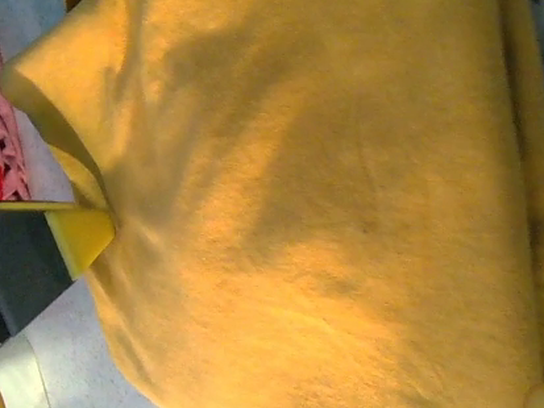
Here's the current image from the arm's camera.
**Question:** camera to the spot at (324, 180) distance pls
**Answer:** 0.142 m

**Question:** Can you tell if the yellow cloth located at (331, 229) is closer to the camera than the spot at (485, 140)? Return a boolean.
**Answer:** False

**Question:** Find the distance between the spot at (318, 96) and the camera.
**Answer:** 0.140 m

**Question:** Length of the straight line joining the spot at (324, 180) and the yellow cloth located at (331, 229)?
**Answer:** 0.013 m

**Question:** distance from the spot at (109, 38) to the spot at (485, 140)?
**Answer:** 0.162 m

**Question:** is the spot at (424, 383) closer than 0.07 m to the camera
Return a boolean.
**Answer:** False

**Question:** Which is the far one, the spot at (98, 400) or the spot at (150, 120)?
**Answer:** The spot at (98, 400)

**Question:** distance from camera to the spot at (109, 38)?
**Answer:** 0.214 m

